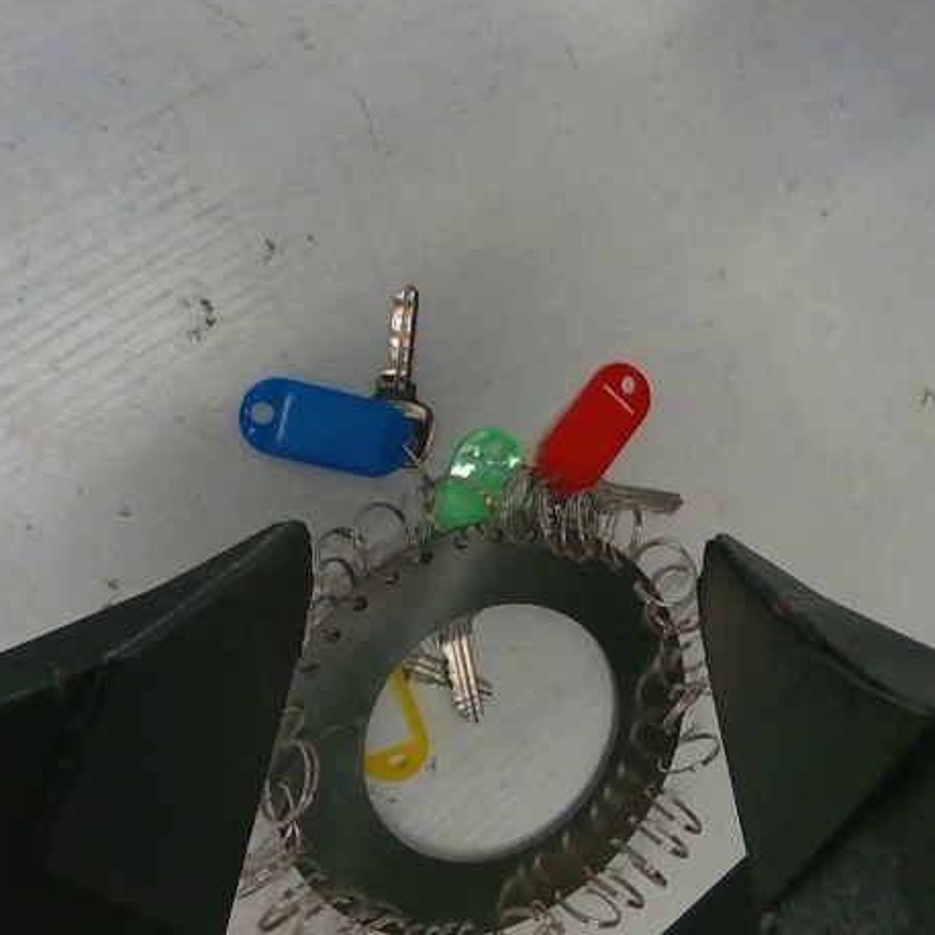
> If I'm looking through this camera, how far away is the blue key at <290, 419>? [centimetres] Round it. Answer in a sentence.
The distance from the camera to the blue key at <290, 419> is 22 centimetres.
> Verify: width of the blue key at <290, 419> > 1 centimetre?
Yes
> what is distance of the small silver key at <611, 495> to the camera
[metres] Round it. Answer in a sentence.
The z-distance from the camera to the small silver key at <611, 495> is 0.26 metres.
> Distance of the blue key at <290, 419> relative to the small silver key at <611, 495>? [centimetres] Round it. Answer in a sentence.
The segment joining the small silver key at <611, 495> and the blue key at <290, 419> has a length of 10 centimetres.
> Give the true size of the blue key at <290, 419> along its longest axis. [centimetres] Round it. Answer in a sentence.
The physical length of the blue key at <290, 419> comes to roughly 5 centimetres.
